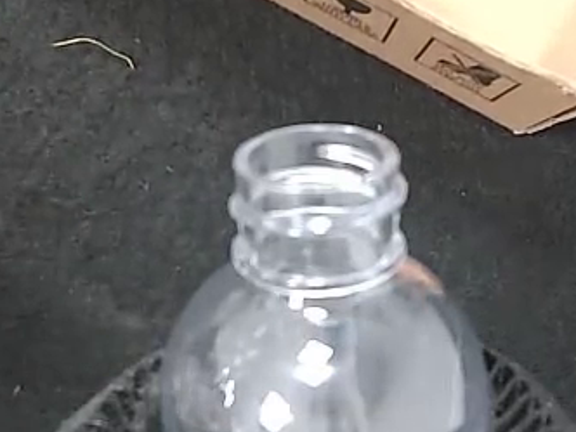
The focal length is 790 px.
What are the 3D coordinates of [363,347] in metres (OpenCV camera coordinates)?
(0.010, 0.017, 0.099)

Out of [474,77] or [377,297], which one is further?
[474,77]

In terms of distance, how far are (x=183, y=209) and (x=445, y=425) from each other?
132 millimetres

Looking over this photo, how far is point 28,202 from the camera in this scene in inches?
8.53

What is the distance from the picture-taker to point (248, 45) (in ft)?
0.726

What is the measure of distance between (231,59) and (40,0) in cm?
5.4

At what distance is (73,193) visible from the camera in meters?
0.217

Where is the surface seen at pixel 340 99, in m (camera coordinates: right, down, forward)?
(0.015, -0.032, 0.221)

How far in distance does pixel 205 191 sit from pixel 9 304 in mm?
61

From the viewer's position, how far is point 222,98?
220 mm

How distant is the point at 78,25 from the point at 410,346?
0.510 ft

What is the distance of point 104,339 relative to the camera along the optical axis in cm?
21.5

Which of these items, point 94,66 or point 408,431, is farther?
point 94,66

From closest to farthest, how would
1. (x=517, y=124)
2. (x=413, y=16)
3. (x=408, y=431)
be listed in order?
(x=408, y=431)
(x=413, y=16)
(x=517, y=124)

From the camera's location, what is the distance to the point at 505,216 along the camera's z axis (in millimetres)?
221

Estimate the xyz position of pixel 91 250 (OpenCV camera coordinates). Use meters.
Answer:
(-0.054, 0.010, 0.216)

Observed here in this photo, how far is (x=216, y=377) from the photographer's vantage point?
0.338ft

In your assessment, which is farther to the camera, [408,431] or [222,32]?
[222,32]

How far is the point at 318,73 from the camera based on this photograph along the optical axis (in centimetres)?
22.1

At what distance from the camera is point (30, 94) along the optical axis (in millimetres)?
219

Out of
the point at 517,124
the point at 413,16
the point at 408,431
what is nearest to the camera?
the point at 408,431
